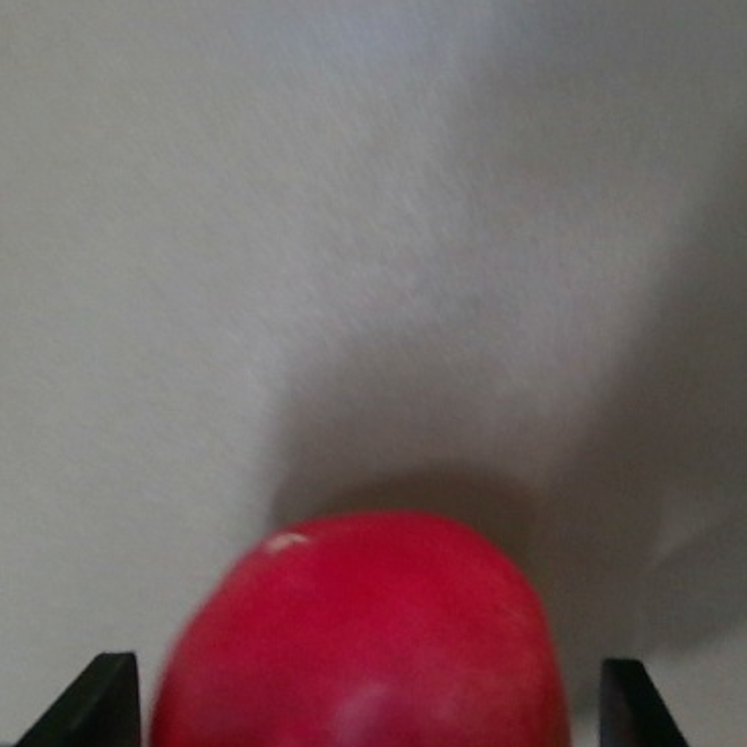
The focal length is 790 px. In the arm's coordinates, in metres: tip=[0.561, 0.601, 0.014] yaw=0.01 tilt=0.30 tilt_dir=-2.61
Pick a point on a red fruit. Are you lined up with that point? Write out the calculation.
Red fruit: at (363, 717)
Where the gripper would land: (402, 627)
Offset right in the image ≈ 0.012 m, ignoring height (the point only appears left of the landing spot because of the viewpoint)
Offset up in the image ≈ 0.024 m, ignoring height (the point only appears below the landing spot because of the viewpoint)
Image right, in the arm's axes = (cos(yaw), sin(yaw)) = (cos(0.01), sin(0.01)) = (1.000, 0.010)
Image up, in the arm's axes = (-sin(yaw), cos(yaw)) = (-0.010, 1.000)
Move = offset right × image right + offset up × image up = 0.012 × (1.000, 0.010) + 0.024 × (-0.010, 1.000) = (0.012, 0.024) m
Goal = tip + move = (0.561, 0.601) + (0.012, 0.024) = (0.573, 0.625) m
Distance to move = √(0.012² + 0.024²) = 0.027 m
Lined up (within 0.02 m)? 0.027 ≥ 0.02, so no
